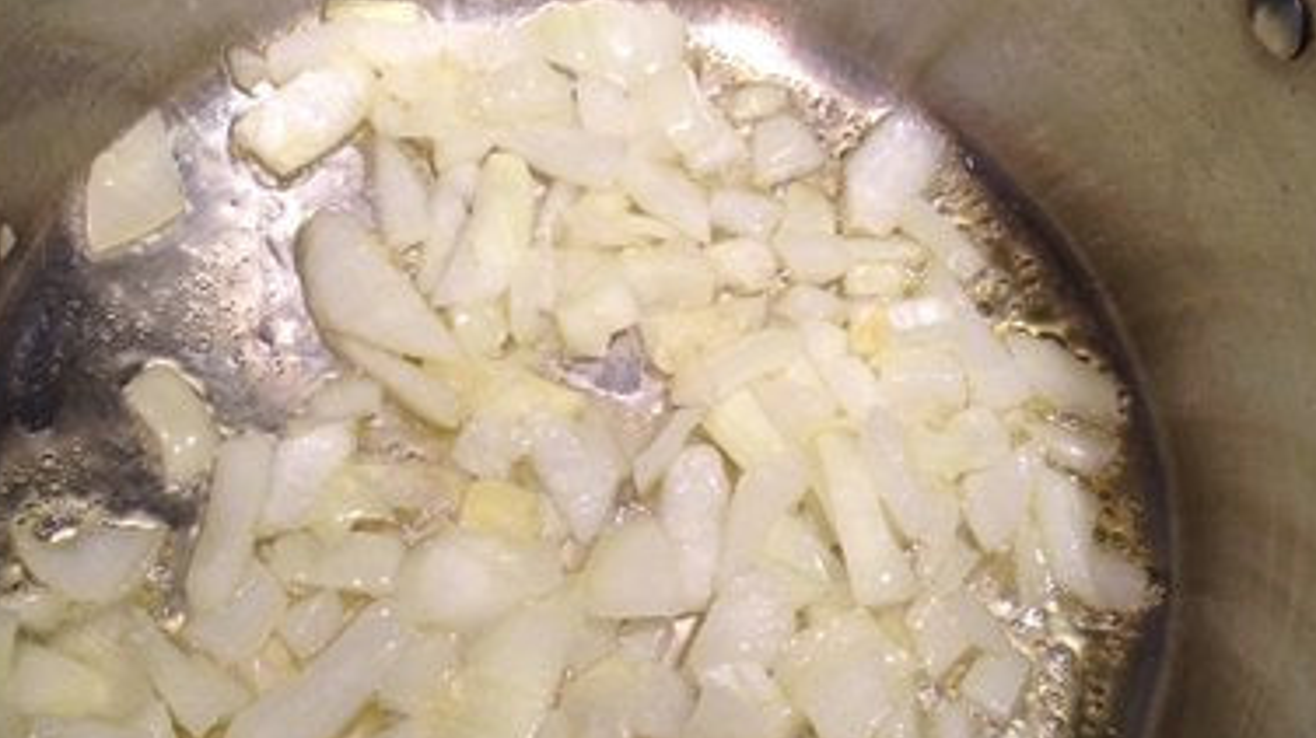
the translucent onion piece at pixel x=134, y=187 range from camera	497 mm
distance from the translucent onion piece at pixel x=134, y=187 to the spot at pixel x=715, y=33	112 mm
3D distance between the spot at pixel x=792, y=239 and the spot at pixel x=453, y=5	82 mm
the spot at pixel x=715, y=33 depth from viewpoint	533 mm
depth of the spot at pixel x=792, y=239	501 mm
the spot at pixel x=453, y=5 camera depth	530 mm
